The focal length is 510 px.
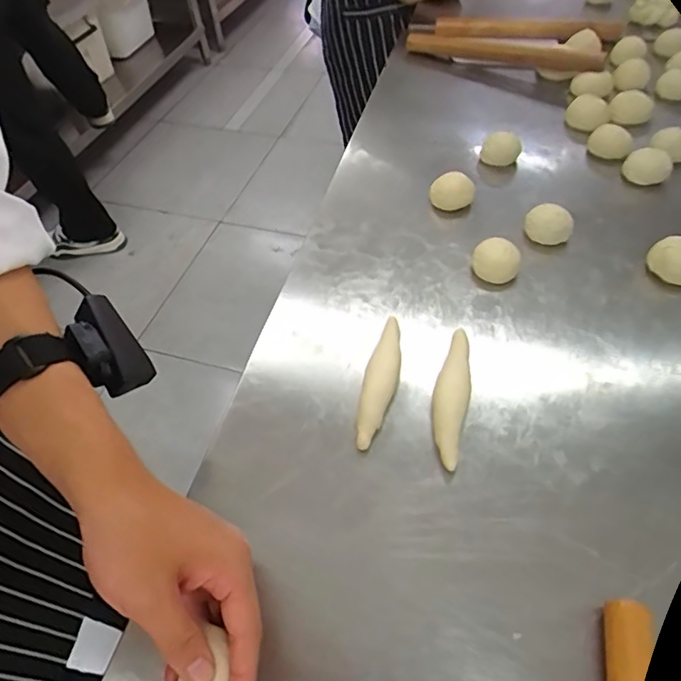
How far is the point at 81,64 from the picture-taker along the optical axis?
189.4 centimetres

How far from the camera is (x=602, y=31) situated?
2.715ft

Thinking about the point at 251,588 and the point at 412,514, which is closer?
the point at 251,588

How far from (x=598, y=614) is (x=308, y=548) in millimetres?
198

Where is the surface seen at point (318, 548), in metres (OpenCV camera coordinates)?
(-0.016, 0.150, 0.367)

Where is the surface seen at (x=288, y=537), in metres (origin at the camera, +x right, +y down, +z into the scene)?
(-0.038, 0.145, 0.373)

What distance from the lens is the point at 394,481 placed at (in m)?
0.393

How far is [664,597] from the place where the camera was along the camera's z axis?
13.36 inches

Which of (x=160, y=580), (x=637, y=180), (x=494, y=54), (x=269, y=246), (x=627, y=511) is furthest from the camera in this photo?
(x=269, y=246)

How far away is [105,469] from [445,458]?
0.790ft

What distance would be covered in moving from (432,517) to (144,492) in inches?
7.96

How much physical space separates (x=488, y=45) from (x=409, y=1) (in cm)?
42.6

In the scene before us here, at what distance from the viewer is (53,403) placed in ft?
0.975

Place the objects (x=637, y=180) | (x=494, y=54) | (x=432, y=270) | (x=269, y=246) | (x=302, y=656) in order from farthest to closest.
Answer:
(x=269, y=246) > (x=494, y=54) > (x=637, y=180) > (x=432, y=270) > (x=302, y=656)

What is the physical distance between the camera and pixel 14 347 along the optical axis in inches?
12.08

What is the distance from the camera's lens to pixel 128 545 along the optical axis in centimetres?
27.5

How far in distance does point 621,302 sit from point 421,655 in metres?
0.381

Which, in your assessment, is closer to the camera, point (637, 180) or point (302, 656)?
point (302, 656)

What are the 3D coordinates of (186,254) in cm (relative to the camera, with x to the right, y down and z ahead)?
(-57.0, -31.7, 187.5)

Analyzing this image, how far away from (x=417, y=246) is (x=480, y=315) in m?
0.111

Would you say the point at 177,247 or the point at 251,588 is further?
the point at 177,247

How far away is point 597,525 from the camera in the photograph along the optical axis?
0.368 m

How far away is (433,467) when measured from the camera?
0.395 m
